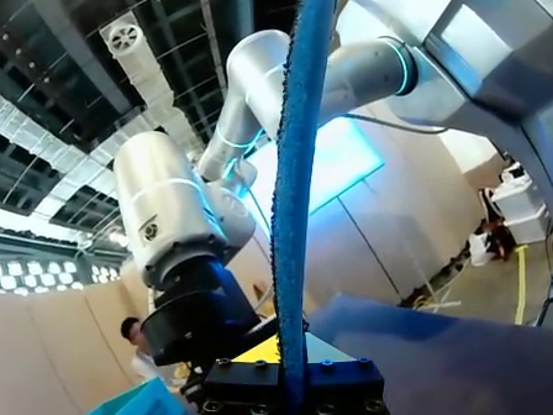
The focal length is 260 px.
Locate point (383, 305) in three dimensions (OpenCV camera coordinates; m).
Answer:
(0.263, 0.239, 0.573)

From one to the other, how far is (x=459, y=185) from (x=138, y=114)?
5279mm

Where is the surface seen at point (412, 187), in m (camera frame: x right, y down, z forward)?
(1.292, -0.220, 2.249)

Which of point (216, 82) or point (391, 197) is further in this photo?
point (216, 82)

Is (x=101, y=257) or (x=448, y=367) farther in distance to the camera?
(x=101, y=257)

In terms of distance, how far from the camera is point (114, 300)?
7.791ft

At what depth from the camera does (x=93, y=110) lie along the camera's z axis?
385.4 centimetres

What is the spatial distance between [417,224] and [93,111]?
18.154 feet

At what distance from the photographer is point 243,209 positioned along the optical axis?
0.386m

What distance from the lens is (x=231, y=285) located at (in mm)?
220

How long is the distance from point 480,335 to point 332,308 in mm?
647

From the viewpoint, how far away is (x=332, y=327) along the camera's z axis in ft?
2.130

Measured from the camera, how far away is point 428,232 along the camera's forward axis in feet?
7.115

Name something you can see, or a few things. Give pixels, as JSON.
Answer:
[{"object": "insole", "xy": [294, 215]}]

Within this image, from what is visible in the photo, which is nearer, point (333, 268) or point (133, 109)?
point (333, 268)

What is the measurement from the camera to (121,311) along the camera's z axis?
93.25 inches

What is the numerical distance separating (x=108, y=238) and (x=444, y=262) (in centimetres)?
736.2

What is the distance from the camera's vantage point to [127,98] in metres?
4.011
